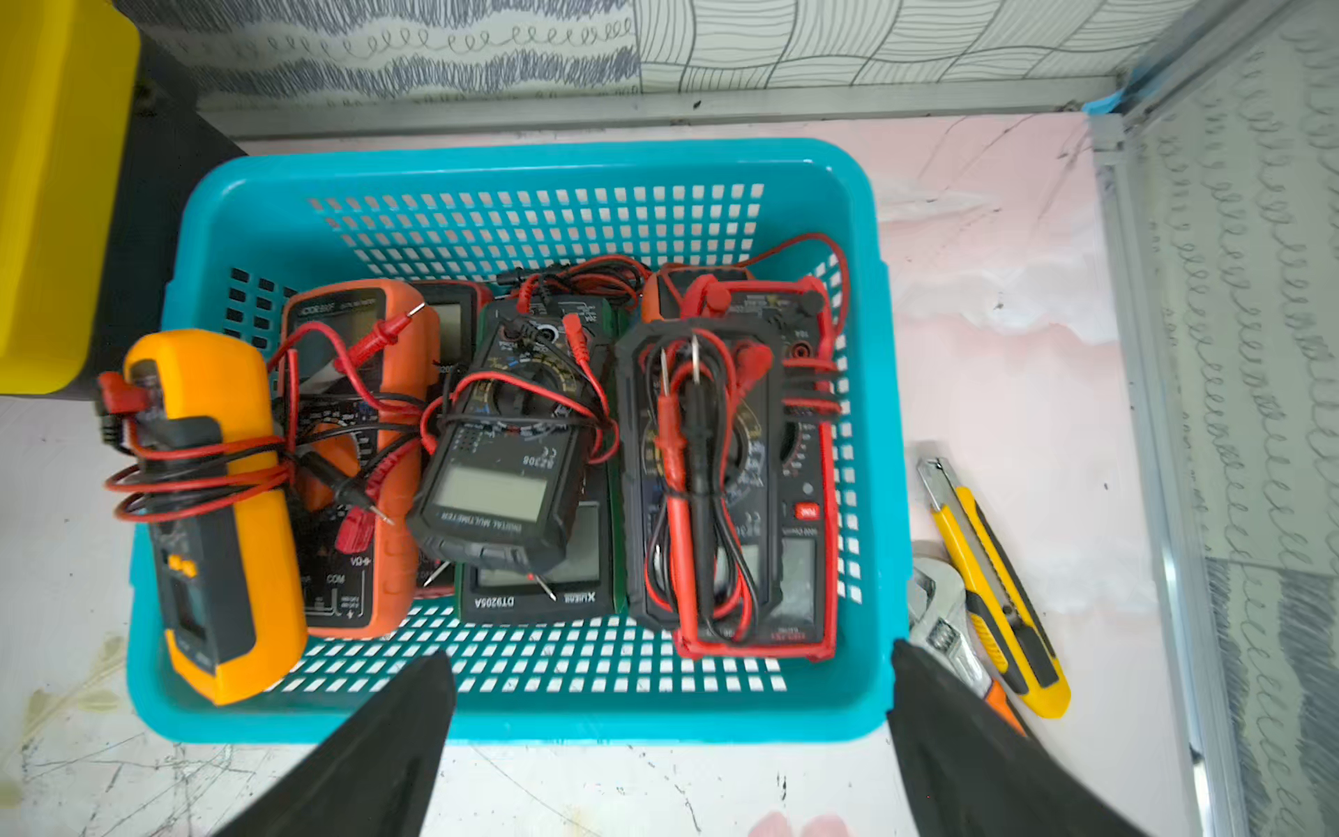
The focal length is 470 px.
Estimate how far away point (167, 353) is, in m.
0.178
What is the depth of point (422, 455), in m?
0.253
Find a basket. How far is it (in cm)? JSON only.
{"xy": [290, 224], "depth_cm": 26.3}
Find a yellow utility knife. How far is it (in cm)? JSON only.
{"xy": [1006, 623], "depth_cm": 28.8}
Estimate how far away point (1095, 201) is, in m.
0.339
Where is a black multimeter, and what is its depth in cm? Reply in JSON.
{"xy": [499, 492], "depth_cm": 19.8}
